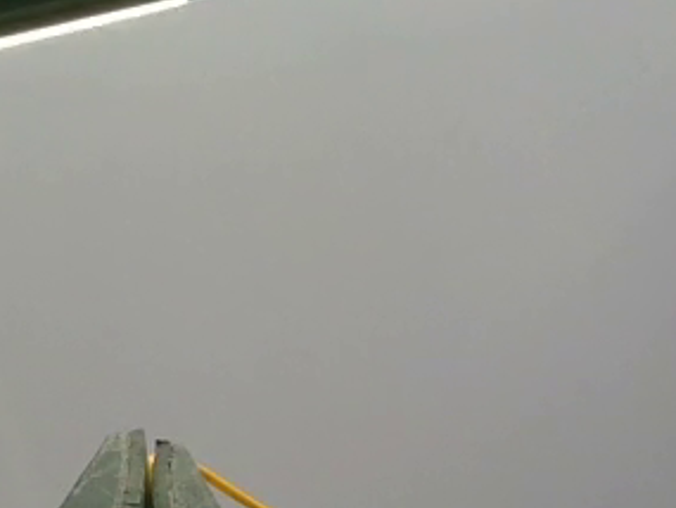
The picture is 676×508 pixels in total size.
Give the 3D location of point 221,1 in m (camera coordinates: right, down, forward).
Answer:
(-0.084, -0.179, 0.678)

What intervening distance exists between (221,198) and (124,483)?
0.537 metres

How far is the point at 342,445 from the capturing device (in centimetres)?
63.6

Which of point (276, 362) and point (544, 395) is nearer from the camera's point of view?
point (276, 362)

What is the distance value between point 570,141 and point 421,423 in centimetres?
25.1

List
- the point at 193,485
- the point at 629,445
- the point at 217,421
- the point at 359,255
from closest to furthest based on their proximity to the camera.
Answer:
the point at 193,485 → the point at 217,421 → the point at 359,255 → the point at 629,445

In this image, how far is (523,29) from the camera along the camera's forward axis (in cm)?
76.5

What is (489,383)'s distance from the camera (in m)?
0.687

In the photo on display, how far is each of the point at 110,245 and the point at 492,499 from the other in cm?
31.8

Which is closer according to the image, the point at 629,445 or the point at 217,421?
the point at 217,421

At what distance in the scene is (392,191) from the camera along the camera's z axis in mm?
694

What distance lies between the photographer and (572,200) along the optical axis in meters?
0.747

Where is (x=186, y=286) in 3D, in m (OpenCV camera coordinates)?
(-0.102, 0.021, 0.621)

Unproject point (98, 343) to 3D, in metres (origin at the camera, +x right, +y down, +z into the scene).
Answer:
(-0.155, 0.057, 0.590)

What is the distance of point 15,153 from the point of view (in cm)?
59.8

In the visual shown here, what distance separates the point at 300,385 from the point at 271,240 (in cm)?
10.1

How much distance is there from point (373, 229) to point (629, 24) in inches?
11.19

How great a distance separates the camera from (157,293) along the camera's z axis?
612 mm

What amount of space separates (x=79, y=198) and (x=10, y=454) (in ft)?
0.574

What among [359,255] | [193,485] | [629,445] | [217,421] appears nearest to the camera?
[193,485]

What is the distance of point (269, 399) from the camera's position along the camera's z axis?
62.4 centimetres

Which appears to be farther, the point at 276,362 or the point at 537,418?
the point at 537,418

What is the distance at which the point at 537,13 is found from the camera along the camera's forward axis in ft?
2.539
